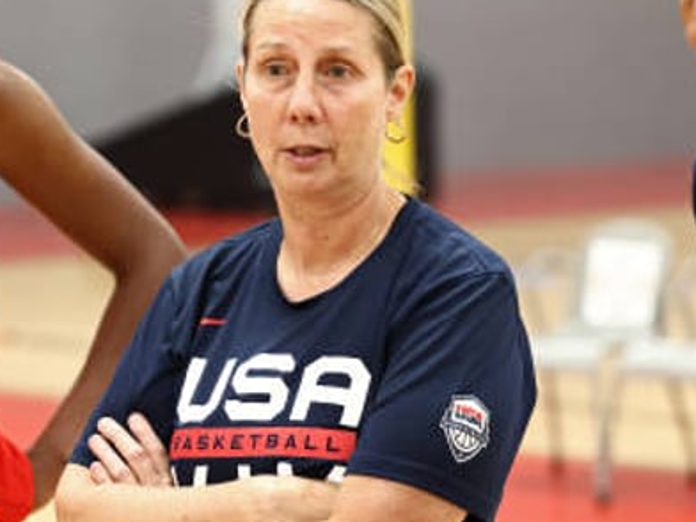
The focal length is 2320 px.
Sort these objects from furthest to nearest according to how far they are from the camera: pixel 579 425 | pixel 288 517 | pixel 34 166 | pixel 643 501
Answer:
pixel 579 425, pixel 643 501, pixel 34 166, pixel 288 517

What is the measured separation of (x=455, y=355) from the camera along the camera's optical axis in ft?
8.69

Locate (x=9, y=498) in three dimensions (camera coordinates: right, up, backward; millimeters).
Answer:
(-488, -342, -3332)

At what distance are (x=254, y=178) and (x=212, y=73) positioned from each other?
6.84 feet

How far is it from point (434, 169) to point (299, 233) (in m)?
16.2

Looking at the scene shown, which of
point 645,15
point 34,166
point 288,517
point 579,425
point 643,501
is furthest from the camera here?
point 645,15

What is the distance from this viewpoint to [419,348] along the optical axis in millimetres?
2642

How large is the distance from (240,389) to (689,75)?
2237 centimetres

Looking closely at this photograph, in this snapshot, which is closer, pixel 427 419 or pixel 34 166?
pixel 427 419

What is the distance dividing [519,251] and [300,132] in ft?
45.8

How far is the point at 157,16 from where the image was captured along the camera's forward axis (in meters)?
21.0

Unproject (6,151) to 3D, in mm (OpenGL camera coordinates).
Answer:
(-500, 160, -3386)

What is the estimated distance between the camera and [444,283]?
2.69 meters

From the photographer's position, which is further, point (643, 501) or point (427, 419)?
point (643, 501)

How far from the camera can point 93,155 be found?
3534 mm

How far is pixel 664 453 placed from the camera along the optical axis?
9.83 meters

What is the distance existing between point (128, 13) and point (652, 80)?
247 inches

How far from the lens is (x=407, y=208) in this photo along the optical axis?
281cm

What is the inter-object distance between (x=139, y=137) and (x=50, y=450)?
13.8 metres

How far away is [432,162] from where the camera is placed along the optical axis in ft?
61.2

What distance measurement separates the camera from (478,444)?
8.65 feet

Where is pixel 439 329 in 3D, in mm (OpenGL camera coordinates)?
(105, -78, -2653)

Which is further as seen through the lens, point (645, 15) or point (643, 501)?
point (645, 15)
